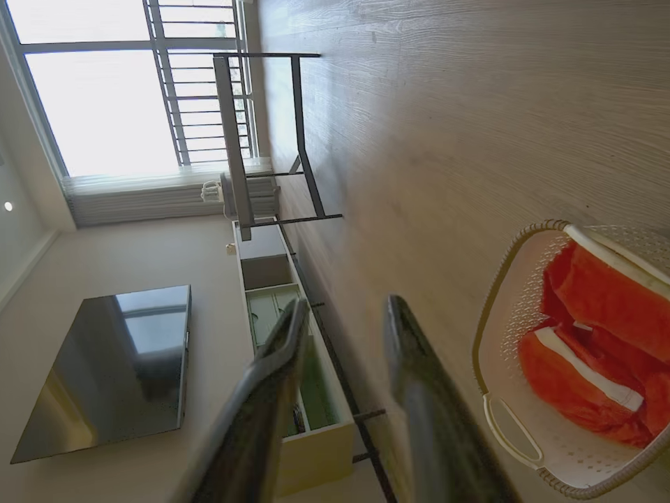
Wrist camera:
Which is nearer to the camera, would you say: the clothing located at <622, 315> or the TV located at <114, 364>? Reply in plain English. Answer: For the clothing located at <622, 315> versus the TV located at <114, 364>, closer to the camera is the clothing.
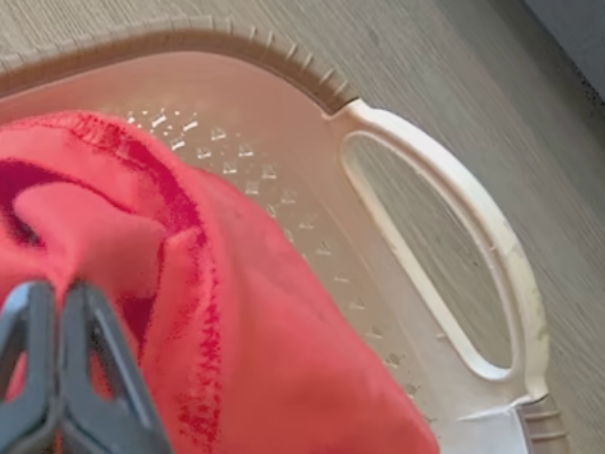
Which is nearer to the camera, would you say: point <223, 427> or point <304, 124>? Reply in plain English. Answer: For point <223, 427> versus point <304, 124>, closer to the camera is point <223, 427>.
